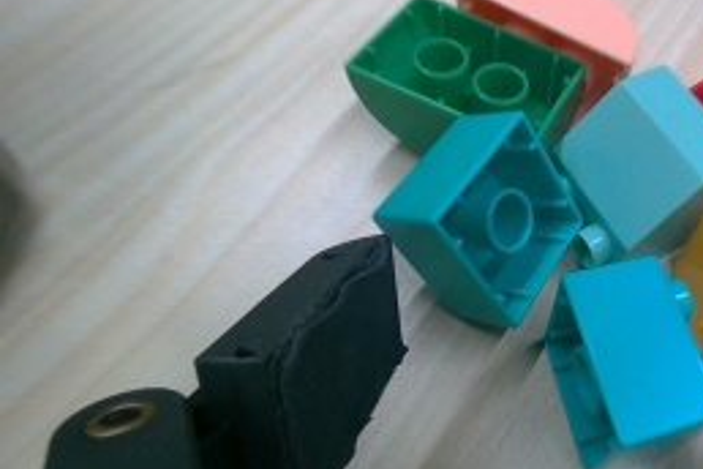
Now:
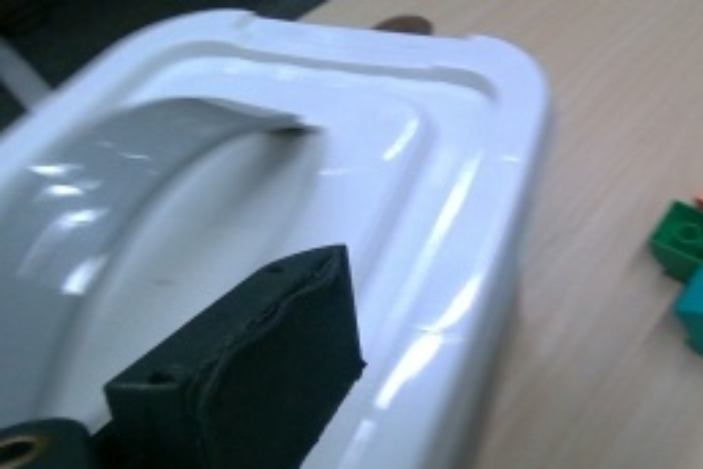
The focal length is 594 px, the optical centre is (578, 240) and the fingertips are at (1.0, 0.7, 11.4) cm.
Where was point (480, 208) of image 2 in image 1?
out of view
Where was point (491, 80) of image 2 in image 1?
out of view
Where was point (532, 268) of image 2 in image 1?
[110, 133]
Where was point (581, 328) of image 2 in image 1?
[197, 259]
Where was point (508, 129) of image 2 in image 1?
out of view
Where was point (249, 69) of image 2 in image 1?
out of view
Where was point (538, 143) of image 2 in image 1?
out of view
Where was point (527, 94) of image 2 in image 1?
out of view
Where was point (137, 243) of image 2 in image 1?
out of view
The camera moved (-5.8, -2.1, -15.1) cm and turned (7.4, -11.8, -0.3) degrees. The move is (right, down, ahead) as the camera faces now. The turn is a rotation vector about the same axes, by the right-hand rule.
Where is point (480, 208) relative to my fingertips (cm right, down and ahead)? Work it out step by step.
In image 1: out of view, so can't triangulate
Estimated depth ≈ 17.2 cm
Right of the camera = (x − centre x) × depth / focal length = (480 − 578) × 17.2 / 594 = -2.8 cm
Down from the camera = (y − centre y) × depth / focal length = (208 − 240) × 17.2 / 594 = -0.9 cm
From the fingertips = (right, down, depth) − fingertips = (-2.8, -0.9, 17.2) − (1.0, 0.7, 11.4) = (-3.8, -1.6, 5.8) cm
Between the fingers? no
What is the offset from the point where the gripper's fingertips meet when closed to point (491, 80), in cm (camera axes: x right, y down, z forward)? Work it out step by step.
In image 1: out of view, so can't triangulate
Estimated depth ≈ 20.3 cm
Right of the camera = (x − centre x) × depth / focal length = (491 − 578) × 20.3 / 594 = -3.0 cm
Down from the camera = (y − centre y) × depth / focal length = (80 − 240) × 20.3 / 594 = -5.5 cm
From the fingertips = (right, down, depth) − fingertips = (-3.0, -5.5, 20.3) − (1.0, 0.7, 11.4) = (-4.0, -6.2, 8.9) cm
Between the fingers? no
